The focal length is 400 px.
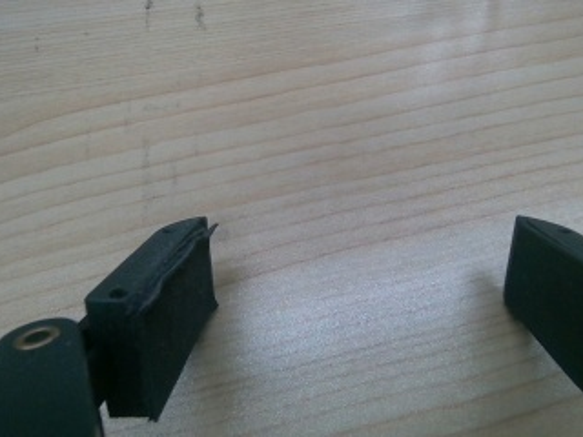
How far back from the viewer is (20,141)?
0.462 ft

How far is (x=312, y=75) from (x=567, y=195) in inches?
3.75

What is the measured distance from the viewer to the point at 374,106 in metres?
0.14

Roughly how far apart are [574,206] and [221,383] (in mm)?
115

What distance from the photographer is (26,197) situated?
0.13 meters

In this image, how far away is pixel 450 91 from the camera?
0.14 metres

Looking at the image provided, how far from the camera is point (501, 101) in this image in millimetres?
136

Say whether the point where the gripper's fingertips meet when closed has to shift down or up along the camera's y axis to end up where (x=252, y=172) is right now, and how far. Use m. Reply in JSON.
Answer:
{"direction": "up", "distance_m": 0.023}

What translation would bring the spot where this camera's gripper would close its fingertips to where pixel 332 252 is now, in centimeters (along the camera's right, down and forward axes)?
(-0.5, 0.2, 0.2)

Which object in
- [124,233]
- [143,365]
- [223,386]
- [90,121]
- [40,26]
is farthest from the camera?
[40,26]

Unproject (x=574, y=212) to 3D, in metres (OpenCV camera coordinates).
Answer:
(0.087, -0.002, 0.115)

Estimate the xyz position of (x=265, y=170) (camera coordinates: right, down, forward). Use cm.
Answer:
(-0.8, -1.6, 12.9)

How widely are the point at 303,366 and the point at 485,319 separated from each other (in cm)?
5.0

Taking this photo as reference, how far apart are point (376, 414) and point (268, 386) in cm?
2.7

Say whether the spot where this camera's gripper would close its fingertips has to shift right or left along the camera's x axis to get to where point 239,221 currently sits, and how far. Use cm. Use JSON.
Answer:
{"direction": "left", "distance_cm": 3.3}

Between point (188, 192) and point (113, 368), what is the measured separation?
0.07 m

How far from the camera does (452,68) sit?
0.14m

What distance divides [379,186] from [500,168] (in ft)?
0.13

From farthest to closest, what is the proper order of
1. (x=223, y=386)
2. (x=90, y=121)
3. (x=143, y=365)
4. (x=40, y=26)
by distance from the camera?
(x=40, y=26)
(x=90, y=121)
(x=223, y=386)
(x=143, y=365)

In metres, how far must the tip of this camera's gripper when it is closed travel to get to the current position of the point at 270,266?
0.02

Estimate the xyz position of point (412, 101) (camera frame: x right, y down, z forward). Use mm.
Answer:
(43, -42, 138)

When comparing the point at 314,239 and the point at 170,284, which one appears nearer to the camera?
the point at 170,284

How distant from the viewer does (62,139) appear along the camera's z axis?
5.51 inches

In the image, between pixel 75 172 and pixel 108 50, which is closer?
pixel 75 172

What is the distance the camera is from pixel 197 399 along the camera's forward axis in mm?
99

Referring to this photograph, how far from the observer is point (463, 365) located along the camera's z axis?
0.10m

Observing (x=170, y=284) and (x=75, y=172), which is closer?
(x=170, y=284)
